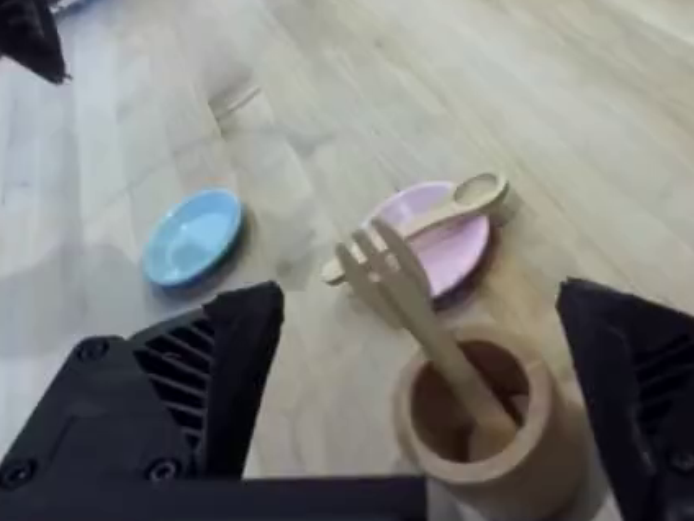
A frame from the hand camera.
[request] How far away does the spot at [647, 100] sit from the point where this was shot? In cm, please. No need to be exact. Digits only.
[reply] 31
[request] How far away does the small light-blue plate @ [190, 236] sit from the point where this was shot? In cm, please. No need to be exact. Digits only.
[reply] 43
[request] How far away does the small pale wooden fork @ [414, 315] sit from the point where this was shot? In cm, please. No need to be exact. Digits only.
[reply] 21
